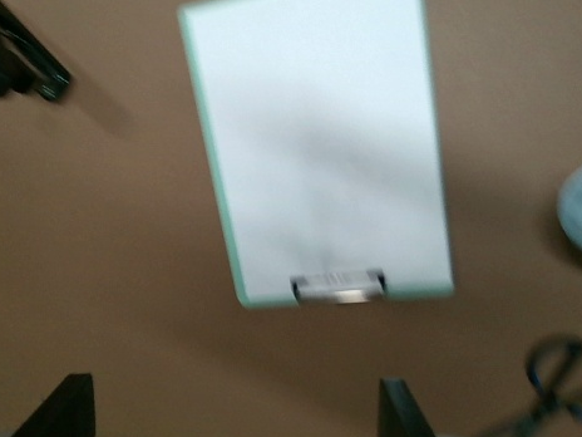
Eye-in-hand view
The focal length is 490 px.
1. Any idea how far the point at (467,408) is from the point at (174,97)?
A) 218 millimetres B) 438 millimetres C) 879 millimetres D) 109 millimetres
B) 438 millimetres
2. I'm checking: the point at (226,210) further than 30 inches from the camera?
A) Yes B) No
B) No
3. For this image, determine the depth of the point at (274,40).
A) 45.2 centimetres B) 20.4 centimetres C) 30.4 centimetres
A) 45.2 centimetres
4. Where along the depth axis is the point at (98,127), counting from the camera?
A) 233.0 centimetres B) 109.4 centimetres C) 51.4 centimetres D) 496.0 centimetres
C) 51.4 centimetres
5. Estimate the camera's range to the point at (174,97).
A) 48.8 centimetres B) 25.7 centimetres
A) 48.8 centimetres
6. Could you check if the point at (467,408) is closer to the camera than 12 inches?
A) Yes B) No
B) No
